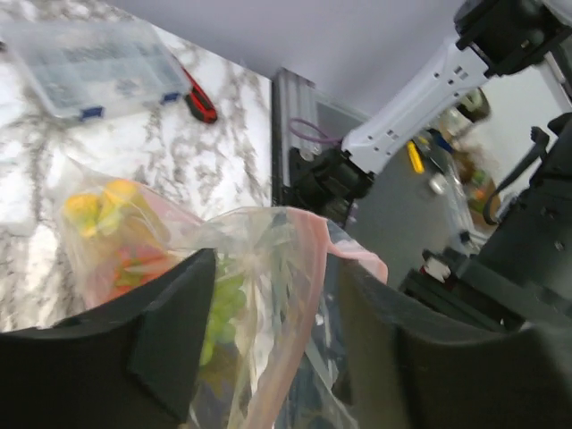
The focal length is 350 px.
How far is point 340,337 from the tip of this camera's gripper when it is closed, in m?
0.435

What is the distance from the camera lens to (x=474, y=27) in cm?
36.4

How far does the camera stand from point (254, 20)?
25.54 inches

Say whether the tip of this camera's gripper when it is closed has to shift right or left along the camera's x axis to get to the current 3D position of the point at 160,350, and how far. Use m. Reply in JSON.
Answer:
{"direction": "left", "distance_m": 0.026}

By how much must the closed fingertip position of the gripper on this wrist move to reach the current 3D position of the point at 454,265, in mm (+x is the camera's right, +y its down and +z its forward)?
(81, 2, 8)

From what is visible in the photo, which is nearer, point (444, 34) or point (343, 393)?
point (343, 393)

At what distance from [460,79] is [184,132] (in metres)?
0.391

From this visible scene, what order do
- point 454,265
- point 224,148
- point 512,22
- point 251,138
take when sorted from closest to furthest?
point 454,265, point 512,22, point 224,148, point 251,138

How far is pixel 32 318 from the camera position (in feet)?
1.144

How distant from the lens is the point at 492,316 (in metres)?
0.156

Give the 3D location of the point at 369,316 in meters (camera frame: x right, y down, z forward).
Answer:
(0.021, 0.025, 0.089)

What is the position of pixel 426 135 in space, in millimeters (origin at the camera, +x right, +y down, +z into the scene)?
(395, -238, 994)

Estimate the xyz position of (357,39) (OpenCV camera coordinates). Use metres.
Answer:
(0.139, -0.357, 0.694)

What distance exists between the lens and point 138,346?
0.075m

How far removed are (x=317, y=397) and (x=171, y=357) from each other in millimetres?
444

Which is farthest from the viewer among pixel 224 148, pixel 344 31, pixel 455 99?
pixel 344 31

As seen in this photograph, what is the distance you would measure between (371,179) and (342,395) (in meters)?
0.368

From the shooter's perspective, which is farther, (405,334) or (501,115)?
(501,115)

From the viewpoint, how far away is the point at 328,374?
50.4 cm

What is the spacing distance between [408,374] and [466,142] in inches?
114.00

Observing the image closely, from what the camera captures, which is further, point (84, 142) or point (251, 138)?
point (251, 138)

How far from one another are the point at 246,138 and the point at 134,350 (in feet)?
1.866

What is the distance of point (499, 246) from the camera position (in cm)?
17.3

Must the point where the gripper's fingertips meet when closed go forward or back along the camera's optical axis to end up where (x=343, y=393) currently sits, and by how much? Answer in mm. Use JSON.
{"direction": "forward", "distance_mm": 43}

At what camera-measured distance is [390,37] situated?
690 mm

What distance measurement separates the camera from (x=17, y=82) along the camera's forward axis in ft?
1.442

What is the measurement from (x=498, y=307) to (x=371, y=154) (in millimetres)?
356
